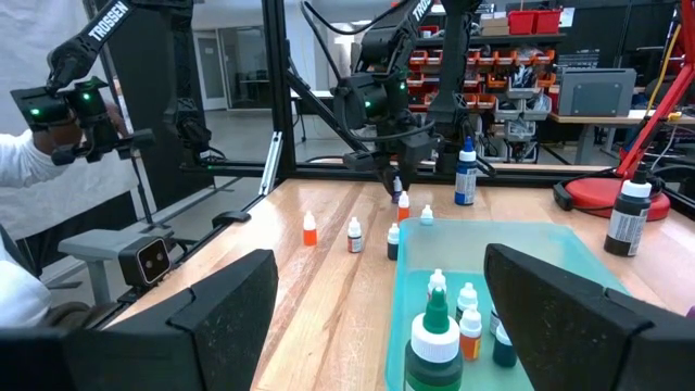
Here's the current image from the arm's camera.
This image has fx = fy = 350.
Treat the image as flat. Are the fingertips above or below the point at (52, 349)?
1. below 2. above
2
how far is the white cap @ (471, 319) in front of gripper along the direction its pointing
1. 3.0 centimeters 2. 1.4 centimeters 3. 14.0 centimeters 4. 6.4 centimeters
3
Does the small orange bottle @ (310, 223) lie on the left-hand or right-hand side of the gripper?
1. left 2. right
1
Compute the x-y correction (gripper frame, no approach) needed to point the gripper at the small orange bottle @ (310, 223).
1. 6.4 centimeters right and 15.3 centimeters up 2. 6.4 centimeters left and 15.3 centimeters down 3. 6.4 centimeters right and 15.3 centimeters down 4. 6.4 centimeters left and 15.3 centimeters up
2
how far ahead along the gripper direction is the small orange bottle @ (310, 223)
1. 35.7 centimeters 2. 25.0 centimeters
1
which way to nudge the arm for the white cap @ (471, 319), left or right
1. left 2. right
2
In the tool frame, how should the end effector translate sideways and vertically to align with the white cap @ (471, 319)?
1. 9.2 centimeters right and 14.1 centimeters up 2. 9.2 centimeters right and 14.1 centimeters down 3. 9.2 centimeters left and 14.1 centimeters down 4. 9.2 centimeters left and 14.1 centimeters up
2
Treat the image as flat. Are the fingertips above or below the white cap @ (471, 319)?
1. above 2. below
1
